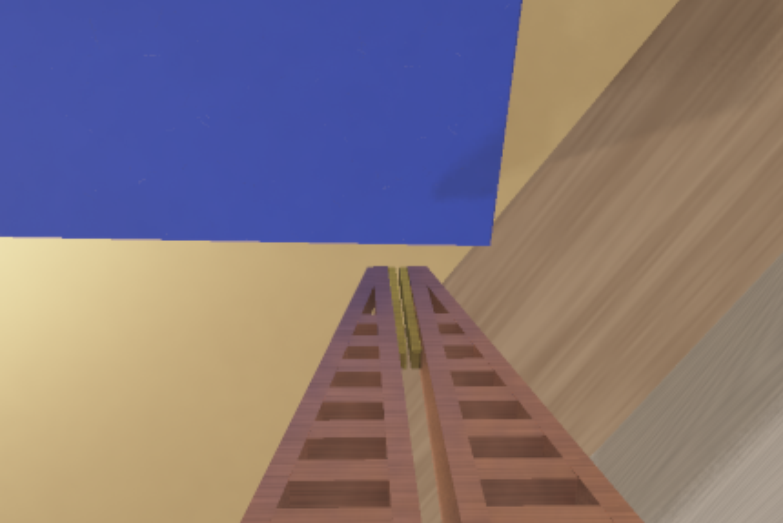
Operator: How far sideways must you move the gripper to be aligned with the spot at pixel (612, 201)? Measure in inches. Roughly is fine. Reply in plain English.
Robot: The off-center distance of the spot at pixel (612, 201) from the gripper centerline is 3 inches to the right.
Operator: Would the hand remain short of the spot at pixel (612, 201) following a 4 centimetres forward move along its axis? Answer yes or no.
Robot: yes
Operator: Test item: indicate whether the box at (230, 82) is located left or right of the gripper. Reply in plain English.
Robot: In the photo, the box at (230, 82) is found to the left of the gripper.
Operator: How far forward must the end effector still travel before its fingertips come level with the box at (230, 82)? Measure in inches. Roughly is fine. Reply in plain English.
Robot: In the pointing direction, the distance still to close between the jaws and the box at (230, 82) is 1 inch.
